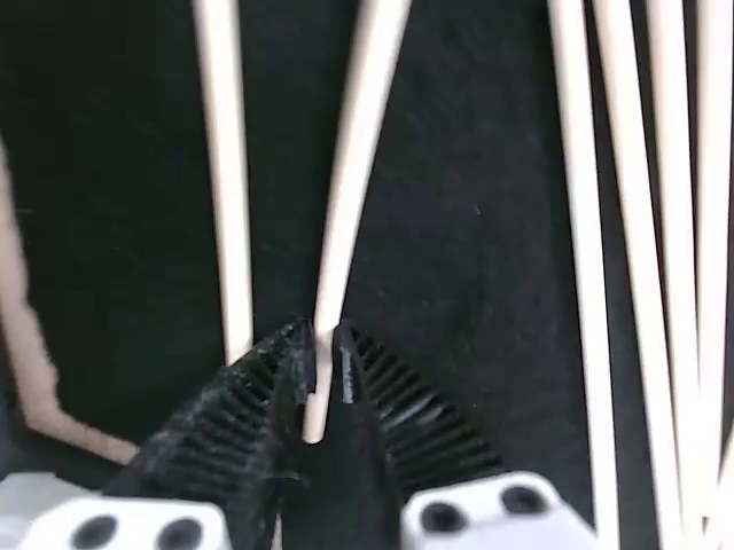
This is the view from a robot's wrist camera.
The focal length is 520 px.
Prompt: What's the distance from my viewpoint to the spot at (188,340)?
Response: 12.0 cm from the camera.

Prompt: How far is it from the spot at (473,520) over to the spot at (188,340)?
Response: ~7.5 cm

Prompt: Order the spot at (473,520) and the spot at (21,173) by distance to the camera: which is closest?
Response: The spot at (473,520), by the look of it.

